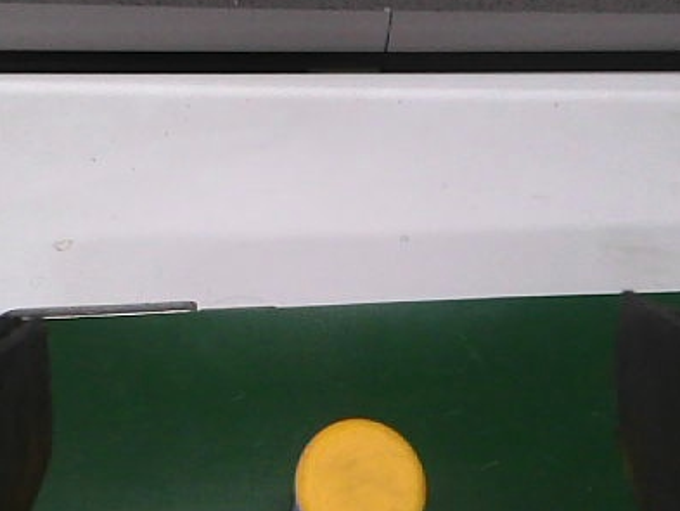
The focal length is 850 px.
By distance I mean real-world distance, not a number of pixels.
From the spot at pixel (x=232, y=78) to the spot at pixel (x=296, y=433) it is 0.251 m.
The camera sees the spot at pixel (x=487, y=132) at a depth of 0.500 m.
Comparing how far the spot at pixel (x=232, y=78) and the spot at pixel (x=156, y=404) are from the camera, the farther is the spot at pixel (x=232, y=78).
